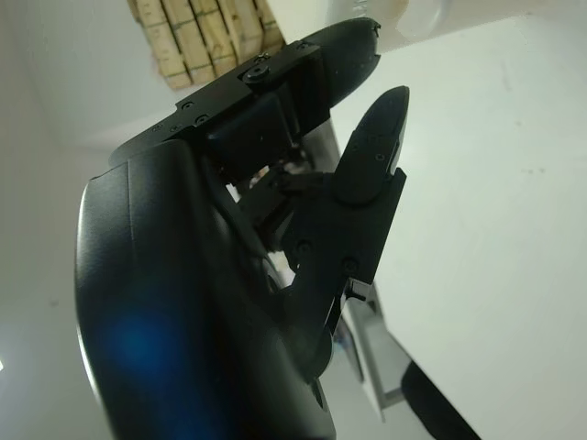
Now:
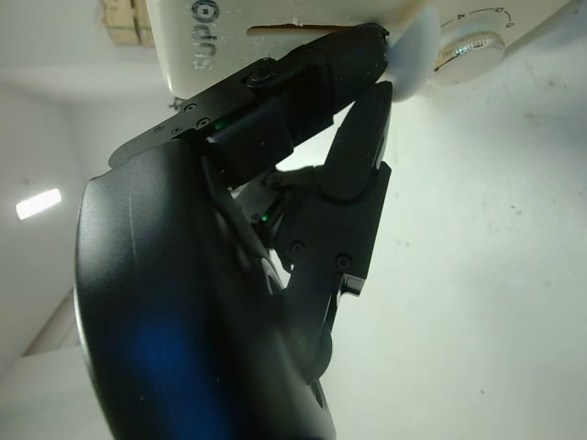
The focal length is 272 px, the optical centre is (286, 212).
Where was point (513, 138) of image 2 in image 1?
out of view
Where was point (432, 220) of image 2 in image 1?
[578, 105]
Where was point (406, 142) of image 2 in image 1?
[533, 34]
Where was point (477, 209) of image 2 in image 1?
out of view
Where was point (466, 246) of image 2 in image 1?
out of view
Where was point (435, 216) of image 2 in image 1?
[581, 100]
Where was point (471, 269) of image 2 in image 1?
out of view
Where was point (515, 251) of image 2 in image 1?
out of view
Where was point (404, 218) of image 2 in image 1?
[542, 116]
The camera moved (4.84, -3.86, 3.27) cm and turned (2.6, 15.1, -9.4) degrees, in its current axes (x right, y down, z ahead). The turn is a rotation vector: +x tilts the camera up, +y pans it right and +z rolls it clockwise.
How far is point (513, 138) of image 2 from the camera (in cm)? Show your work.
Same point in image 1: out of view, so can't triangulate
Estimated depth: about 12.9 cm
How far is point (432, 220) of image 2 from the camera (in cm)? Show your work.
Same point in image 1: (578, 105)
Lens distortion: too large to triangulate
Estimated depth: about 18.6 cm
